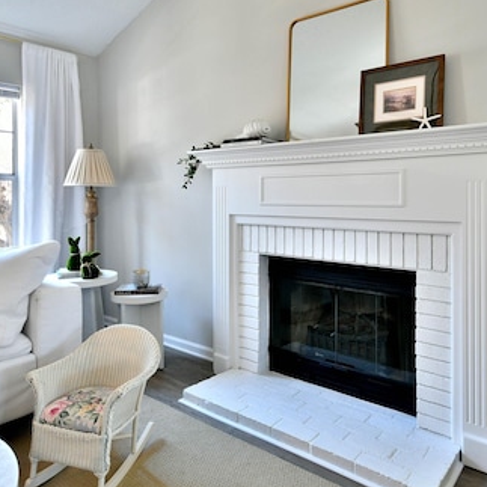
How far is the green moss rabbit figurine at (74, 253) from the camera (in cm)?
308.2
